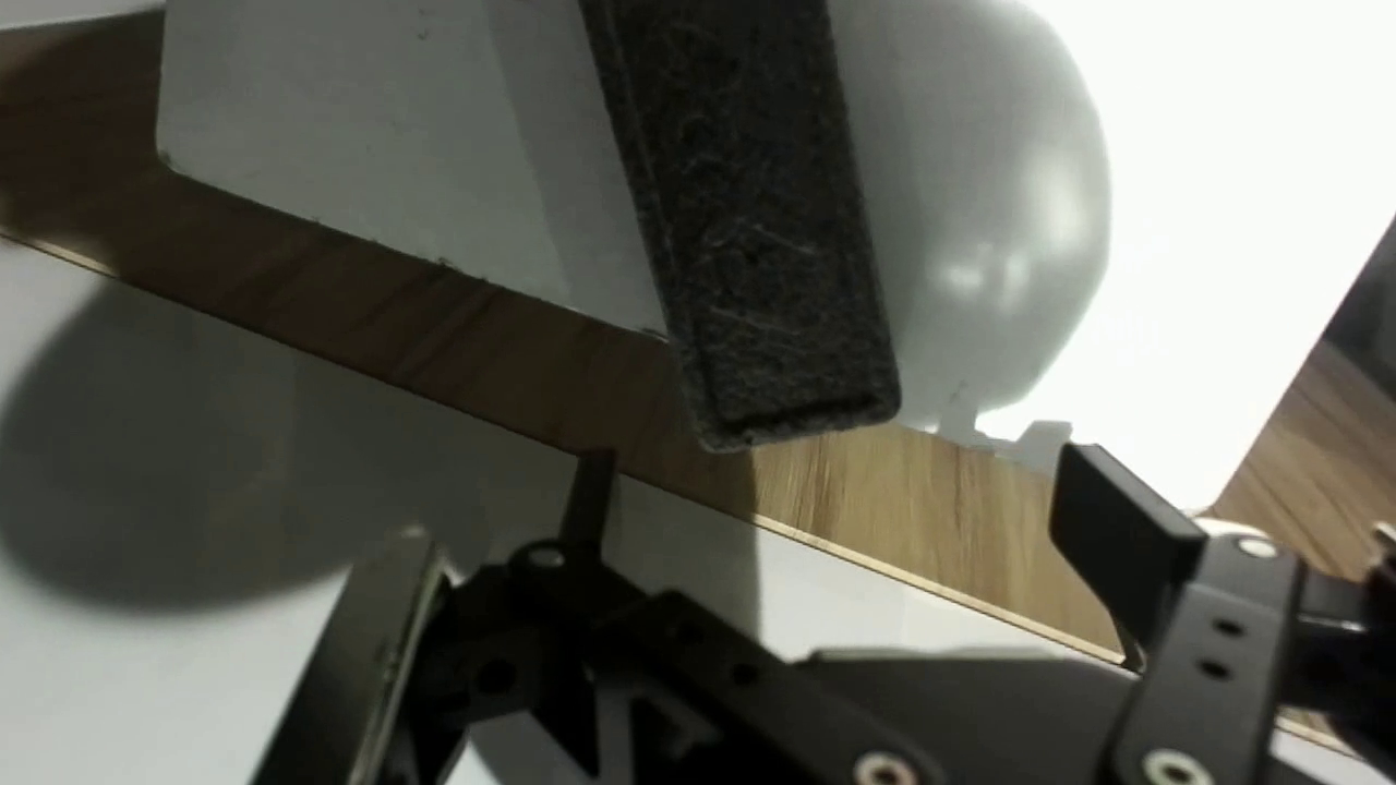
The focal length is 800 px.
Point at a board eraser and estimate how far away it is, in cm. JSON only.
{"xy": [714, 67], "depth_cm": 16.1}
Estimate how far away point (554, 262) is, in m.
0.206
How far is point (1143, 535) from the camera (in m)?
0.129
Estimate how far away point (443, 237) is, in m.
0.209
